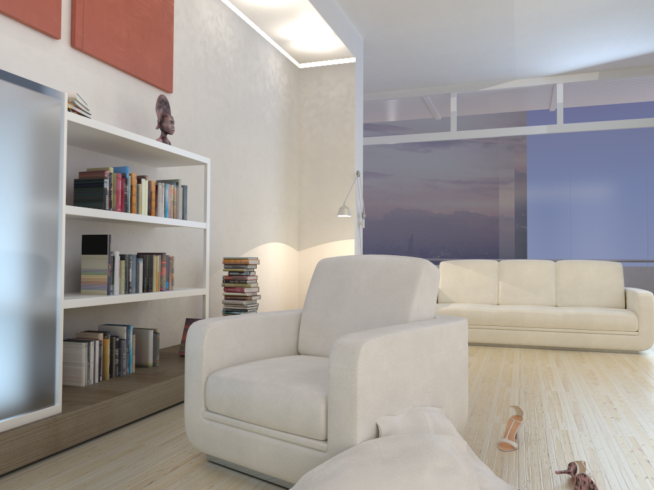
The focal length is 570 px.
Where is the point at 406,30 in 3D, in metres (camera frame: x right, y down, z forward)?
(0.95, -2.55, 6.75)

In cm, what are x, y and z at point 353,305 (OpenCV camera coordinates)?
(12, 27, 257)

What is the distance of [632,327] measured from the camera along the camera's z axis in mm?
5135

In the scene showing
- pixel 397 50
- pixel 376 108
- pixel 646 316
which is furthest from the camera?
pixel 376 108

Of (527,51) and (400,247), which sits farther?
(400,247)

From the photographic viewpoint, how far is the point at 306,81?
6.87 metres

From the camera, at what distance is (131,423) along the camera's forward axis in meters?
2.86

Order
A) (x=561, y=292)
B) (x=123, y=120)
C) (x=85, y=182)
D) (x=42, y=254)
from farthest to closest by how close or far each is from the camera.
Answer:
(x=561, y=292), (x=123, y=120), (x=85, y=182), (x=42, y=254)

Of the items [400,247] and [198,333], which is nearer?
[198,333]

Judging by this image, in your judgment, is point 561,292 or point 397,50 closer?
point 561,292

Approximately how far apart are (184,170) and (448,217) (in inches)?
426

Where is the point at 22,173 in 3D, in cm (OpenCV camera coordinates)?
(-122, -29, 227)

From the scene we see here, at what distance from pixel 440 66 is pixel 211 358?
6695 mm

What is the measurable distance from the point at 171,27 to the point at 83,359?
2.64 metres

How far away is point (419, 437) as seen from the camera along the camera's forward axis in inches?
73.4

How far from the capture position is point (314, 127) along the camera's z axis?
682cm

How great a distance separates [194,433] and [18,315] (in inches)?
33.3

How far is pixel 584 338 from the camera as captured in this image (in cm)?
526

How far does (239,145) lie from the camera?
545 centimetres

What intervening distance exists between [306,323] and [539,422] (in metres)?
1.34

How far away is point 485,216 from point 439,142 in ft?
7.62

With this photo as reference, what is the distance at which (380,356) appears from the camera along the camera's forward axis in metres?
1.93

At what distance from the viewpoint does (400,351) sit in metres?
2.03
